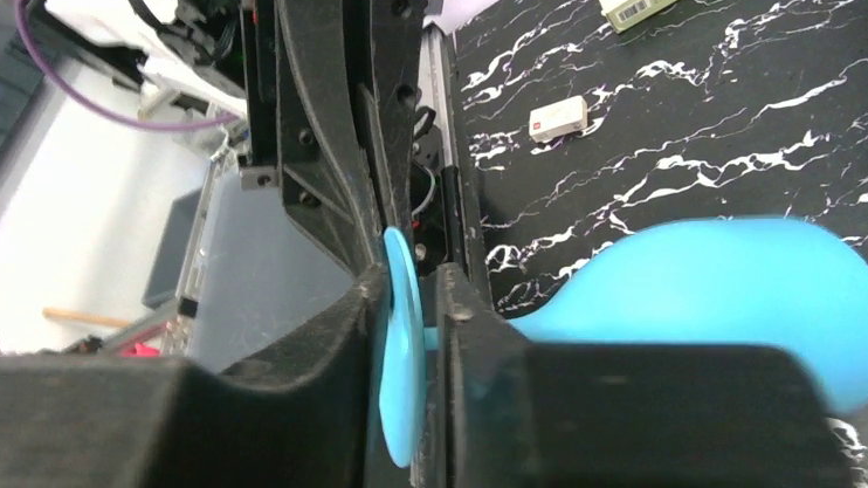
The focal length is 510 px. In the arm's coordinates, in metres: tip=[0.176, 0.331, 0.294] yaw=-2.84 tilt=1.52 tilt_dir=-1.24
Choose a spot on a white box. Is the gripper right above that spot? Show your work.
White box: at (558, 118)
Going straight down, the gripper lands at: (674, 438)
Offset right in the picture ~ -0.021 m
Offset up in the picture ~ 0.292 m
Picture right, in the arm's axes = (cos(yaw), sin(yaw)) = (cos(-2.84), sin(-2.84)) = (-0.955, -0.297)
Picture up, in the arm's axes = (-sin(yaw), cos(yaw)) = (0.297, -0.955)
Move = offset right * picture right + offset up * picture up = -0.021 * (-0.955, -0.297) + 0.292 * (0.297, -0.955) = (0.107, -0.273) m
Target = tip + move = (0.176, 0.331) + (0.107, -0.273) = (0.283, 0.058) m
Length of the move = sqrt(0.107**2 + (-0.273)**2) = 0.293 m
Lined up (within 0.02 m)? 0.293 >= 0.02, so no
